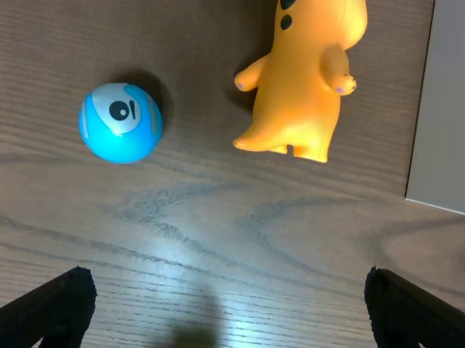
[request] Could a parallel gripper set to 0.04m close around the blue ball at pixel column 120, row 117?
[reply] Nope
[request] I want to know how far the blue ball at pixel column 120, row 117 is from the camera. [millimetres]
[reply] 207mm
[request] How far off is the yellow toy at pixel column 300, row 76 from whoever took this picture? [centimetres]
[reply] 21.0cm
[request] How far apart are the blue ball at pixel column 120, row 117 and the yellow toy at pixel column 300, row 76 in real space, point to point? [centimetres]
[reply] 12.2cm
